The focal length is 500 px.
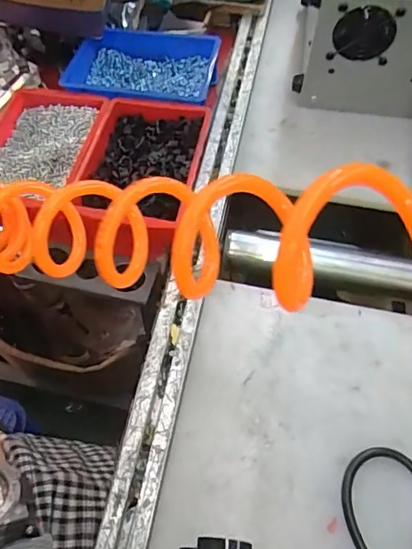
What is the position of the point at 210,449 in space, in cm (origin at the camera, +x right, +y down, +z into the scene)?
(0.3, 15.0, 43.4)

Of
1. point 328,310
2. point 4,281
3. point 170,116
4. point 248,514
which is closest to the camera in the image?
point 248,514

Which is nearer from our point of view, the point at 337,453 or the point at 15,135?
the point at 337,453

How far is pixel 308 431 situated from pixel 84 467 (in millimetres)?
207

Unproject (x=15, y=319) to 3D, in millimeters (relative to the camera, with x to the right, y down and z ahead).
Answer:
(-418, 98, 1074)

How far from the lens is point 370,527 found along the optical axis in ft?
1.338

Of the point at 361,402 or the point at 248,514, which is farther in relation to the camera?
the point at 361,402

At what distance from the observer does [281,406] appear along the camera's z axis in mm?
456

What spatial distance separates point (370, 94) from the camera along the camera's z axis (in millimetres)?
642

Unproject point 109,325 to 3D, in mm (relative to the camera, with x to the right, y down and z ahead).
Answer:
(-208, 109, 1066)

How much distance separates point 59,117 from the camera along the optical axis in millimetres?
639

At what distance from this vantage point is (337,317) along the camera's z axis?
505 mm

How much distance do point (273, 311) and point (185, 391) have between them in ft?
0.401

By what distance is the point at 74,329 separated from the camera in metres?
1.066

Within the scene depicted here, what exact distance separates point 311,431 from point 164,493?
136 millimetres

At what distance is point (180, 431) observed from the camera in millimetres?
440

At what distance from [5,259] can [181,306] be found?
0.703ft

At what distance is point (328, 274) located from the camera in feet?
1.862

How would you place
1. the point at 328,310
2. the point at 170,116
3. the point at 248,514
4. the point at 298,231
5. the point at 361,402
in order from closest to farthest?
the point at 298,231, the point at 248,514, the point at 361,402, the point at 328,310, the point at 170,116

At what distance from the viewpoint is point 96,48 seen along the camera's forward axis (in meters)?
0.703

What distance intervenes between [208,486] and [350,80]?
50.2cm

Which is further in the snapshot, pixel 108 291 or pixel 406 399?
pixel 108 291

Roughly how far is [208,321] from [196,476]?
14.4cm
